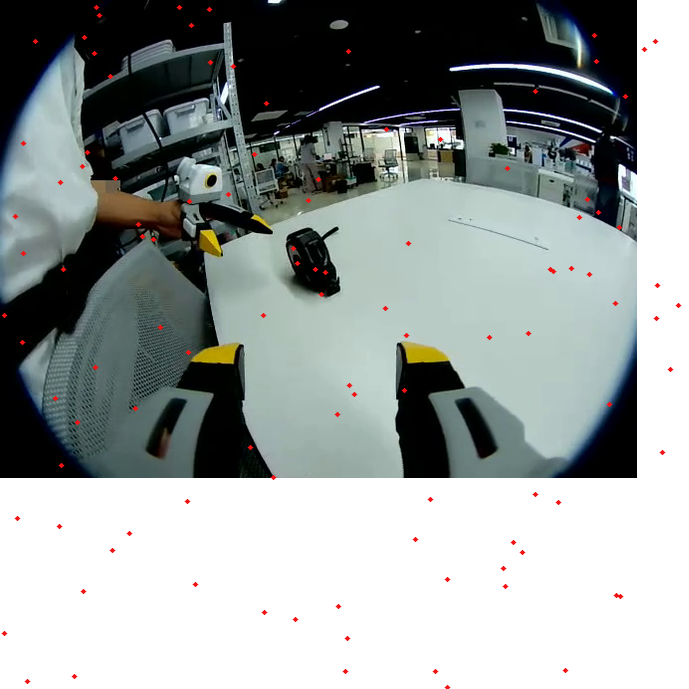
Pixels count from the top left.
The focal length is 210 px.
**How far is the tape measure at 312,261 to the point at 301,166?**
roughly 212.2 in

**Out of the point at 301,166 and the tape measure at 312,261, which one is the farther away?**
the point at 301,166

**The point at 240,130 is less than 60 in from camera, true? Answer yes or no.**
Yes.

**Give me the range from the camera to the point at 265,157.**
Its depth is about 208.6 in.

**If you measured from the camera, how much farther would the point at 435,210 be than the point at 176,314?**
Looks like 12.8 in.

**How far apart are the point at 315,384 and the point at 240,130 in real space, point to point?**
It comes to 44.2 in.

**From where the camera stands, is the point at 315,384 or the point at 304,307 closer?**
It looks like the point at 315,384 is nearer.

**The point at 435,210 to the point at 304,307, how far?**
My estimate is 19.6 in.

